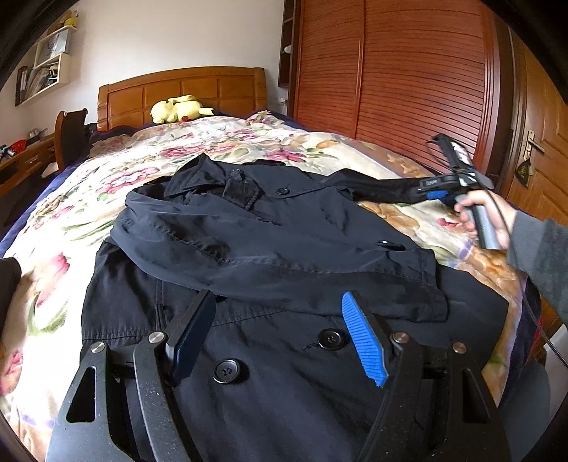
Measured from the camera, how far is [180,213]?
309mm

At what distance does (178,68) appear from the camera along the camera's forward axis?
46.09 inches

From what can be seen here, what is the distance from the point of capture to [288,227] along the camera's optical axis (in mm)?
324

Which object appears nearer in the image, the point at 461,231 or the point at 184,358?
the point at 184,358

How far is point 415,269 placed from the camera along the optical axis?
219 millimetres

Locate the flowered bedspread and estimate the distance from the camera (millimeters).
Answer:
[107,185], 488 millimeters

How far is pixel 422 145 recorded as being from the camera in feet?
2.201

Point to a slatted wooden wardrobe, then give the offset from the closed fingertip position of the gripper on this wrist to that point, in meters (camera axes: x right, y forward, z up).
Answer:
(408, 78), offset (0.539, 0.461, 0.694)

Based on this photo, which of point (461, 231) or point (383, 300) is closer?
point (383, 300)

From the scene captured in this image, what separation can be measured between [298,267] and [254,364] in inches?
4.76

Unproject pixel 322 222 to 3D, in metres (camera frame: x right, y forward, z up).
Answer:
(0.071, 0.338, 0.027)

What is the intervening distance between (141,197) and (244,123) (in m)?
1.090

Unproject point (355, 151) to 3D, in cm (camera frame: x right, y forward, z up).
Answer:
(25.0, 63.4, 28.3)

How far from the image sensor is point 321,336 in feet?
0.563

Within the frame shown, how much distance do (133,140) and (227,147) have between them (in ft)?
2.346

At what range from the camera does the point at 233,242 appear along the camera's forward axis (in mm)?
274

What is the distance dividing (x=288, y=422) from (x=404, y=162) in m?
0.706

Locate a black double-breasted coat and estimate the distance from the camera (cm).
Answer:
[270,249], 27.0 cm

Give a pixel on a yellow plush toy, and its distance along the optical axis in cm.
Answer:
[179,107], 117.3 cm

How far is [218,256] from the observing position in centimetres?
24.6

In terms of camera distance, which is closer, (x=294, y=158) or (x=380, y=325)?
(x=380, y=325)
